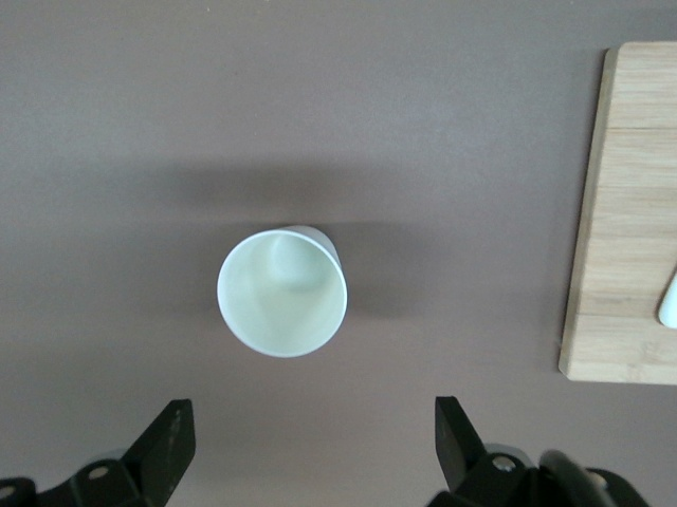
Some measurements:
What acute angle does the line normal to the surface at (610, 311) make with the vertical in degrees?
1°

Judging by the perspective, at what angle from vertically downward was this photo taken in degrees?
13°

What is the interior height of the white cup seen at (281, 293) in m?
0.08 meters

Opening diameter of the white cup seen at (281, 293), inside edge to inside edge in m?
0.07 meters

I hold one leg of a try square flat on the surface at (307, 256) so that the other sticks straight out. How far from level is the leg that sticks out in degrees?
89°

